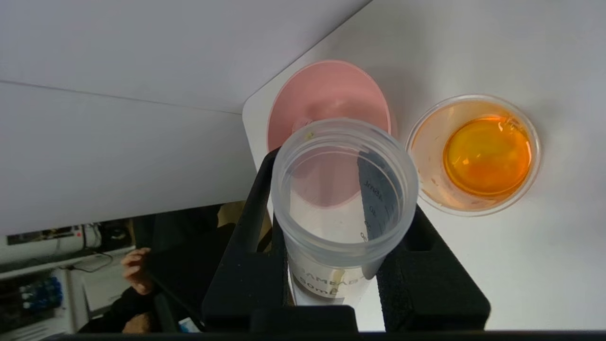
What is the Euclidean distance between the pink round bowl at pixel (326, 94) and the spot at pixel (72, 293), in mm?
2562 millimeters
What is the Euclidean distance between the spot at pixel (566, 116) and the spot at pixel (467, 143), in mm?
75 millimeters
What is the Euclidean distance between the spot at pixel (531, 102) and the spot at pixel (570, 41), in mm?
51 millimeters
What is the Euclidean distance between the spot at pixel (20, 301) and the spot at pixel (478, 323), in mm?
2727 millimeters
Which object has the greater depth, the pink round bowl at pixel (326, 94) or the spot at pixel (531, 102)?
the pink round bowl at pixel (326, 94)
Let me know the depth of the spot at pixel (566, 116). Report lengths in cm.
24.8 centimeters
